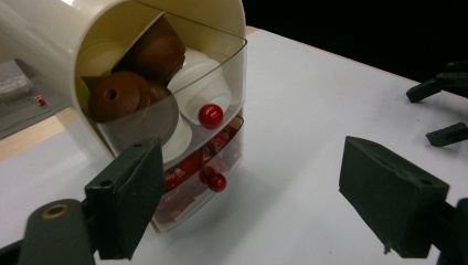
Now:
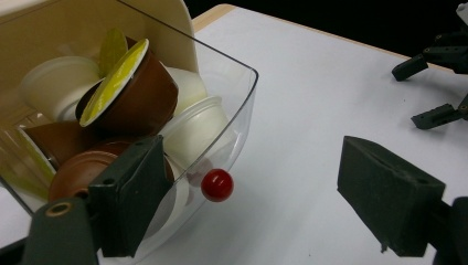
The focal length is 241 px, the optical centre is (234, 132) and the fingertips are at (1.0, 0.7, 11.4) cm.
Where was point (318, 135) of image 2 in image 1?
[335, 144]
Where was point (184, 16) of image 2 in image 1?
[241, 21]
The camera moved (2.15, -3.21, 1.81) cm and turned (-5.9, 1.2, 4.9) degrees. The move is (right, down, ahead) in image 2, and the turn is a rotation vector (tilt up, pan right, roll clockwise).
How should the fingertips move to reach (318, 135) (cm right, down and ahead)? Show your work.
In image 1: (335, 144)
Lens distortion: small
Without the rotation = (335, 144) rotated by (5.9, -1.2, -4.9) degrees = (329, 111)
Disparity in y = 111 - 135 = -24 px
Pixels from centre = 111 - 132 = -21 px
Depth = (focal length × move down - pixels from centre × move ahead) / disparity = (241 × (-3.21) - (-21) × 1.81) / (-24) = (-773.61 - (-38.01)) / (-24) = -735.6 / (-24) = 30.7 cm
Right of the camera = (x - centre x) × depth / focal length = (318 - 234) × 30.7 / 241 = 10.7 cm
Down from the camera = (y - centre y) × depth / focal length = (135 - 132) × 30.7 / 241 = 0.4 cm
From the fingertips = (right, down, depth) - fingertips = (10.7, 0.4, 30.7) - (1.0, 0.7, 11.4) = (9.7, -0.3, 19.3) cm
Would the fingertips close on that exact spot? no
